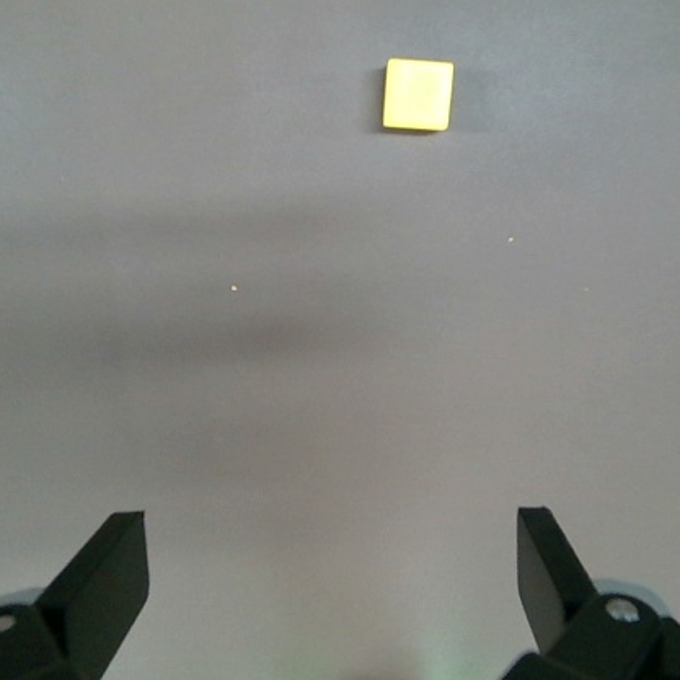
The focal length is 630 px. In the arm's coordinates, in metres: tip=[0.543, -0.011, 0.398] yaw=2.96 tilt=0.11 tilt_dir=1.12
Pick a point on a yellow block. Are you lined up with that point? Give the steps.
Yellow block: pixel (419, 85)
Spot straight below the gripper: (370, 259)
Offset right in the picture ≈ 0.039 m
Offset up in the picture ≈ 0.140 m
Picture right, in the arm's axes = (cos(yaw), sin(yaw)) = (cos(2.96), sin(2.96)) = (-0.984, 0.181)
Picture up, in the arm's axes = (-sin(yaw), cos(yaw)) = (-0.181, -0.984)
Move = offset right × picture right + offset up × picture up = 0.039 × (-0.984, 0.181) + 0.140 × (-0.181, -0.984) = (-0.064, -0.131) m
Goal = tip + move = (0.543, -0.011) + (-0.064, -0.131) = (0.479, -0.142) m
Distance to move = √((-0.064)² + (-0.131)²) = 0.146 m
Lined up (within 0.02 m)? 0.146 ≥ 0.02, so no
